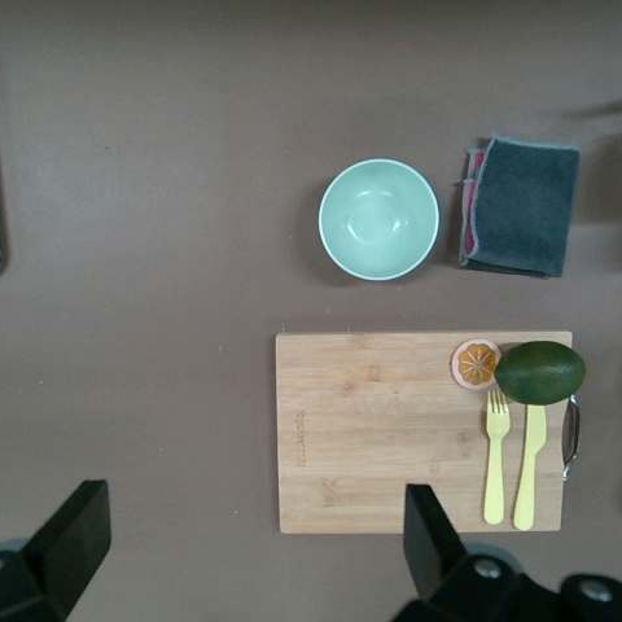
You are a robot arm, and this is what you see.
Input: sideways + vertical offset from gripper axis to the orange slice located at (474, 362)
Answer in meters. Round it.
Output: right by 0.21 m; down by 0.04 m
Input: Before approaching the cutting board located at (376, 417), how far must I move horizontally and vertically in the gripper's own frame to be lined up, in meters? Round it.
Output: right by 0.11 m; down by 0.11 m
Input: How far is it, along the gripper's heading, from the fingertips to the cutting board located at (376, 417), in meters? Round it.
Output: about 0.40 m
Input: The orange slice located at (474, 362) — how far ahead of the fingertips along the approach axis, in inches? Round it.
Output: about 15 in
